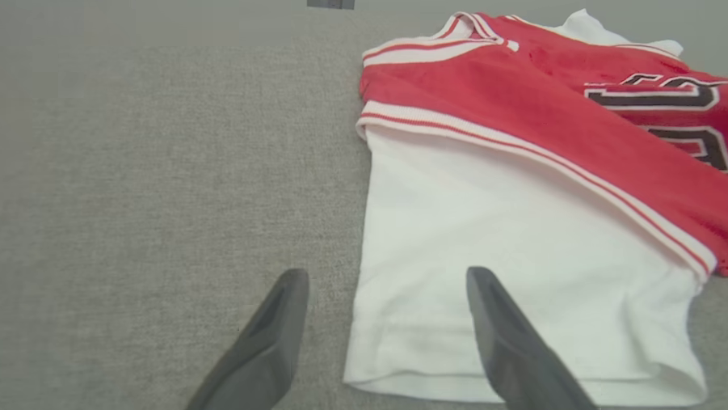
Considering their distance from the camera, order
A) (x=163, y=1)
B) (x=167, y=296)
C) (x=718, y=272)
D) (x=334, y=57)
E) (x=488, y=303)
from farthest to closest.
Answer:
(x=163, y=1)
(x=334, y=57)
(x=718, y=272)
(x=167, y=296)
(x=488, y=303)

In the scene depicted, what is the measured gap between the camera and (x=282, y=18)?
286 mm

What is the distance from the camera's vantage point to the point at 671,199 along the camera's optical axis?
0.513ft

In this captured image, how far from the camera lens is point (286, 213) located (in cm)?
14.7

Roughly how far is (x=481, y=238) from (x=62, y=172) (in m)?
0.154

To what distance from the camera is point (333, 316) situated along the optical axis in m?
0.122

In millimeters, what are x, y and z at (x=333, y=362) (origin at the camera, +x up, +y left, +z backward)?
(-45, 9, -113)

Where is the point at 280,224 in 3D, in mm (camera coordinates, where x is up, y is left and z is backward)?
(-7, 29, -143)

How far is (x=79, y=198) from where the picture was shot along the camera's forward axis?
0.141 meters

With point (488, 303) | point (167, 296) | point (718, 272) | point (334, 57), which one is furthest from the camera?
point (334, 57)

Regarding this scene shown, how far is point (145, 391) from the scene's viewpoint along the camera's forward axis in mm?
102

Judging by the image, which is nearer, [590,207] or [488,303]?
[488,303]

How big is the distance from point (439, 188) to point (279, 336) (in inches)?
3.80

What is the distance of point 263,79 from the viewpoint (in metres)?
0.210

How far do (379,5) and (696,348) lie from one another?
57.2cm

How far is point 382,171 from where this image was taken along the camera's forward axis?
0.525 feet

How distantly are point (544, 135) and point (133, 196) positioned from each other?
0.556ft

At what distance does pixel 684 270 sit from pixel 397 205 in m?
0.112

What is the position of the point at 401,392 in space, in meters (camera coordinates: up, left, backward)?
(-0.053, -0.011, -0.109)

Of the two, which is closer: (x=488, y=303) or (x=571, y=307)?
(x=488, y=303)

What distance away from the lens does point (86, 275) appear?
121mm

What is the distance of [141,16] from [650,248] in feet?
0.989

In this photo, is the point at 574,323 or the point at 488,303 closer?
the point at 488,303
